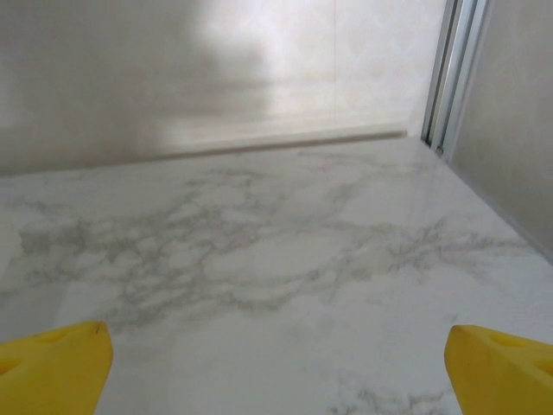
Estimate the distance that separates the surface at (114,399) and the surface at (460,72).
49.4 cm
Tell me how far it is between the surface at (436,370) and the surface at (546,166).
25.1 cm
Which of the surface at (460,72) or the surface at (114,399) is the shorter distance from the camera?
the surface at (114,399)
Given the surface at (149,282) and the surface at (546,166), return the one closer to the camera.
the surface at (149,282)
